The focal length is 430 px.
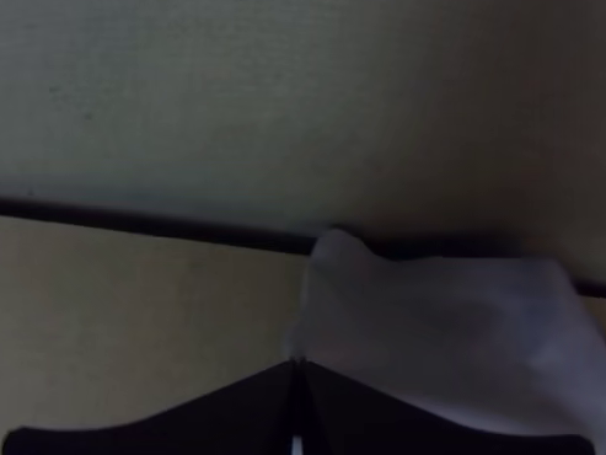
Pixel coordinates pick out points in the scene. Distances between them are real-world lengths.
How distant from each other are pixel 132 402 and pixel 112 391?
11mm

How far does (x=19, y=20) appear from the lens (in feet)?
0.377

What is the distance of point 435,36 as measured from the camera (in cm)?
12.5

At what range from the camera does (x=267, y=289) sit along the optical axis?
0.206 meters

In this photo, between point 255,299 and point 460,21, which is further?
point 255,299

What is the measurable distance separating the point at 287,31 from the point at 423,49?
0.045 metres

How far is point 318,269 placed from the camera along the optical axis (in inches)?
8.14

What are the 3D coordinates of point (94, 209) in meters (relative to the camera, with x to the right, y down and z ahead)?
(-0.122, -0.012, 0.228)

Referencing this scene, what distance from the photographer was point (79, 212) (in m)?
0.230

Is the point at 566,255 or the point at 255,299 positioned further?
the point at 566,255

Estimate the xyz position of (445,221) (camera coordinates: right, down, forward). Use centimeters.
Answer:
(7.6, -0.4, 21.9)

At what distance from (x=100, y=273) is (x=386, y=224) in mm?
151

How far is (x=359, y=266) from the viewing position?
21.1cm

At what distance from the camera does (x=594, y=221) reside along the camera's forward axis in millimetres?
203

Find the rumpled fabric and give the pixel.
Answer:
[461,335]

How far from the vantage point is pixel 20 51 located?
0.418 ft

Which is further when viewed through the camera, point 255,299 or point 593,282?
point 593,282

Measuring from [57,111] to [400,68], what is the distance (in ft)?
0.463
